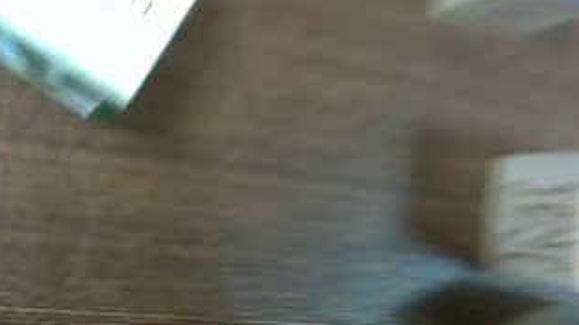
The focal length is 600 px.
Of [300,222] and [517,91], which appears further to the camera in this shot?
[517,91]

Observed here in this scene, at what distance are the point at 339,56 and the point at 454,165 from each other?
0.134 ft

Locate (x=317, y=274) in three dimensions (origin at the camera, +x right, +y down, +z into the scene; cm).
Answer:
(0.6, 2.5, 13.9)

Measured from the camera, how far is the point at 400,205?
150 millimetres

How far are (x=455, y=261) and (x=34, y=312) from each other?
0.332 ft

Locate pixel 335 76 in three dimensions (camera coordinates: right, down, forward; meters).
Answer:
(0.010, -0.020, 0.143)

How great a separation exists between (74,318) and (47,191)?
2.6cm

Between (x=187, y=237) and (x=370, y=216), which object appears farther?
(x=370, y=216)

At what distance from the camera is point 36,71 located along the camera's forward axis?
10.0 cm

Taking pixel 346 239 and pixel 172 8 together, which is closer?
pixel 172 8

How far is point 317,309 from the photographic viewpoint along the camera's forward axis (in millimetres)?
139

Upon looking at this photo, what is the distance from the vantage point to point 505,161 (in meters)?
0.16

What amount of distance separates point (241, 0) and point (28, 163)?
5.8cm

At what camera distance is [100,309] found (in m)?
0.12

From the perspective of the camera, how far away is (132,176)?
120mm

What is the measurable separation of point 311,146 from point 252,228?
0.077 feet

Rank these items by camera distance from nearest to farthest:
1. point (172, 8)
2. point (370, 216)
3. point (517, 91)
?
1. point (172, 8)
2. point (370, 216)
3. point (517, 91)

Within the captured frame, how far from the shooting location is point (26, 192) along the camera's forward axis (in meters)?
0.11

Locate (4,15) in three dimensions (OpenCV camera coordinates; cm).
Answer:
(-4.2, -2.2, 8.3)

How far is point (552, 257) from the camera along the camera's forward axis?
0.461 feet

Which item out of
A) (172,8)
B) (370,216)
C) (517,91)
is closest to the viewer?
(172,8)

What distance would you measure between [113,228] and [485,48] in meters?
0.10

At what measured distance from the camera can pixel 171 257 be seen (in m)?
0.12
